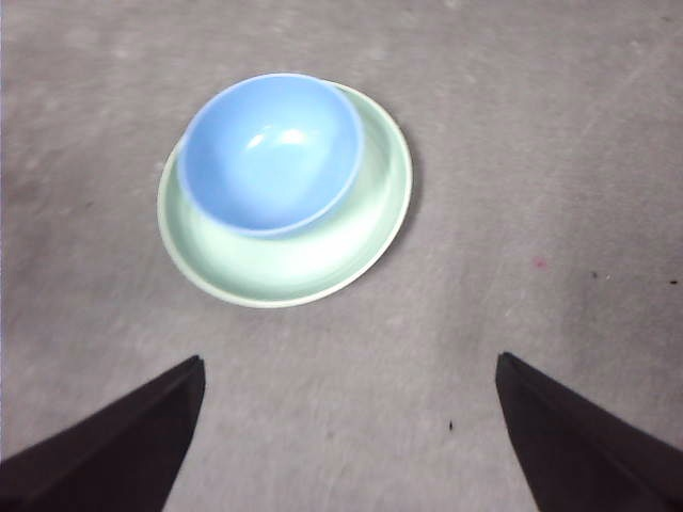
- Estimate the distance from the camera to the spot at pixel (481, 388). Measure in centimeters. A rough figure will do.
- 33 cm
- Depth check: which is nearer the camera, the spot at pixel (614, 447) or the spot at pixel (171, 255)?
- the spot at pixel (614, 447)
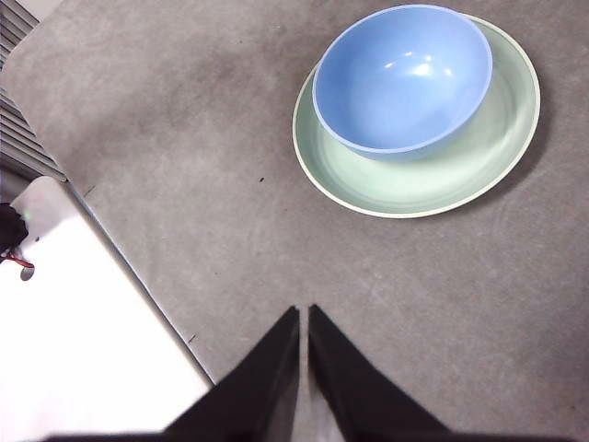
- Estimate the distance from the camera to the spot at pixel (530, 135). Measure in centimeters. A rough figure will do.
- 31 cm
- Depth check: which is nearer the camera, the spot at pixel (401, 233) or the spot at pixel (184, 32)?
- the spot at pixel (401, 233)
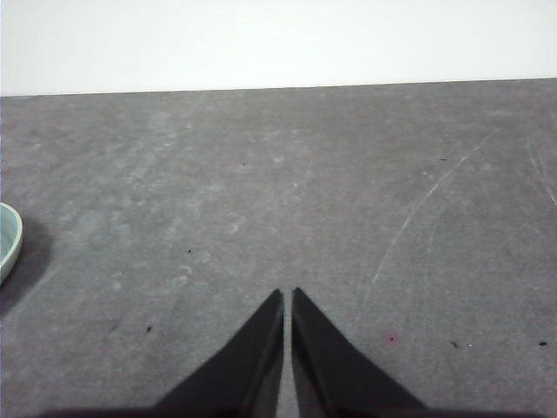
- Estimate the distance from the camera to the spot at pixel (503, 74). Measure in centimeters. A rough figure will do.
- 66 cm
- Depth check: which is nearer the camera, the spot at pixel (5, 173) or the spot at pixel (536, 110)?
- the spot at pixel (5, 173)
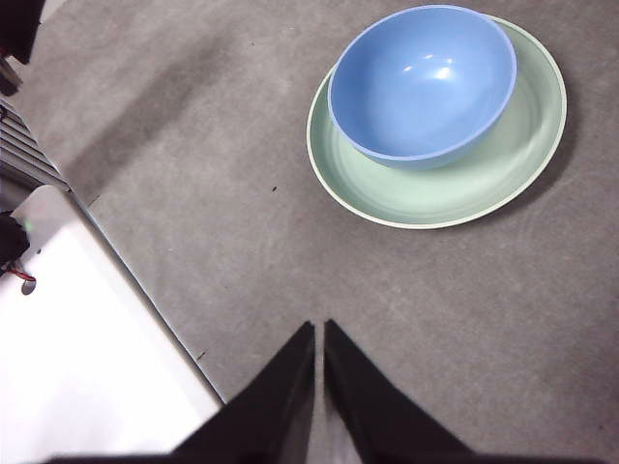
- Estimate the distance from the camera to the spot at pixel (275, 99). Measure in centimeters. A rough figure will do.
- 44 cm
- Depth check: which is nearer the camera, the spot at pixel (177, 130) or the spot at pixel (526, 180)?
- the spot at pixel (526, 180)
